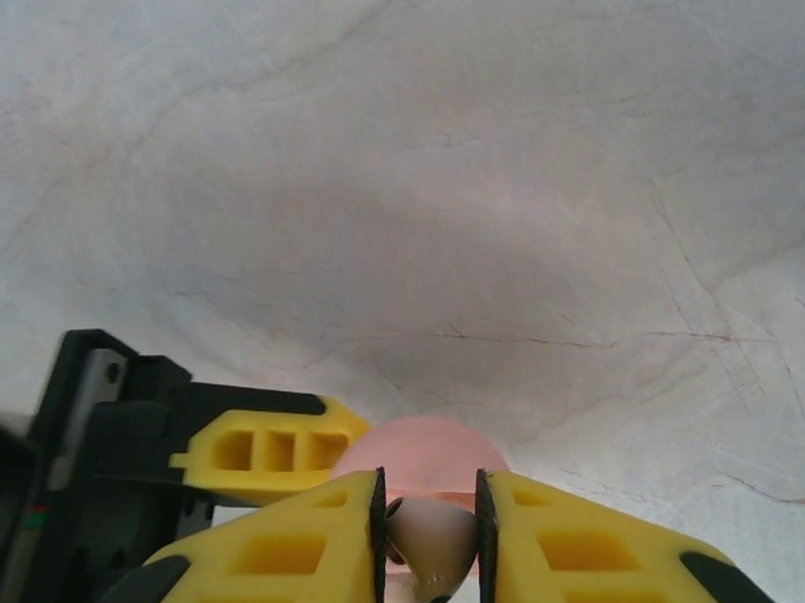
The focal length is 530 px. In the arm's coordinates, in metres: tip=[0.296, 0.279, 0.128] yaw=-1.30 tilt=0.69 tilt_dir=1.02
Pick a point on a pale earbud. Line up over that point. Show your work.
Pale earbud: pixel (431, 532)
Spot straight below the gripper: (431, 499)
Error right in the picture ≈ 0.002 m
Error up in the picture ≈ -0.005 m
Picture right, in the arm's axes = (cos(yaw), sin(yaw)) = (cos(-1.30), sin(-1.30)) = (0.267, -0.964)
Picture up, in the arm's axes = (-sin(yaw), cos(yaw)) = (0.964, 0.267)
Move = error right × picture right + error up × picture up = 0.002 × (0.267, -0.964) + (-0.005) × (0.964, 0.267) = (-0.004, -0.003) m
Goal = tip + move = (0.296, 0.279) + (-0.004, -0.003) = (0.292, 0.276) m
Length of the move = √((-0.004)² + (-0.003)²) = 0.005 m
Lined up before the move (within 0.02 m)? 0.005 < 0.02, so yes
